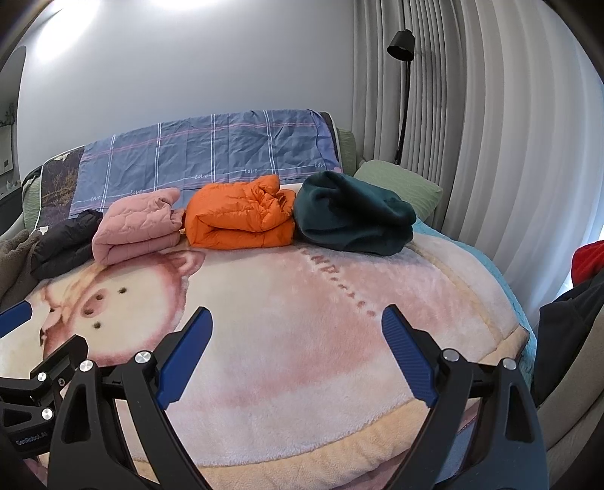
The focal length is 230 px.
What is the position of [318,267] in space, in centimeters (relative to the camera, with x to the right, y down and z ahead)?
(2.2, 2.7, 34.9)

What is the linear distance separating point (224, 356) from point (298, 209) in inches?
10.08

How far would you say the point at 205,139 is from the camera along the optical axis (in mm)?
1053

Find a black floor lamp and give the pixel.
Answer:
[401,48]

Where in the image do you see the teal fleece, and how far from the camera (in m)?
(350, 215), 0.374 m

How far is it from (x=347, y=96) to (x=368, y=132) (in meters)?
0.347

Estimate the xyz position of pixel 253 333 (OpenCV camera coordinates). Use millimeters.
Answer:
(-55, 94, 245)

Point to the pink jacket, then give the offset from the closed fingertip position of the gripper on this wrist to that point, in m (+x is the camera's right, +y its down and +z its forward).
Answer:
(138,230), offset (-0.297, -0.070, 0.215)

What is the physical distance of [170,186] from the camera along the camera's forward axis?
0.971 meters

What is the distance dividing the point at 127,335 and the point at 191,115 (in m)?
1.293

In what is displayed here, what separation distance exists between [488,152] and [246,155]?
1161mm

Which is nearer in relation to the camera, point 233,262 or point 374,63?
point 233,262

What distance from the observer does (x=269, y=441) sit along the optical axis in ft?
0.463

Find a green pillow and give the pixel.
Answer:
[400,186]

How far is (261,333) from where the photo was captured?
0.806ft

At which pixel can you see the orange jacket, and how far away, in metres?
(241,215), 0.374 metres

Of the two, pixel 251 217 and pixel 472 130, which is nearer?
pixel 251 217

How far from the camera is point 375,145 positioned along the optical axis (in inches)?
54.55

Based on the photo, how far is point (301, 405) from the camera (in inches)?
6.77

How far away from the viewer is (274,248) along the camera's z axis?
0.394 meters

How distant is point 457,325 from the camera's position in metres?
0.226
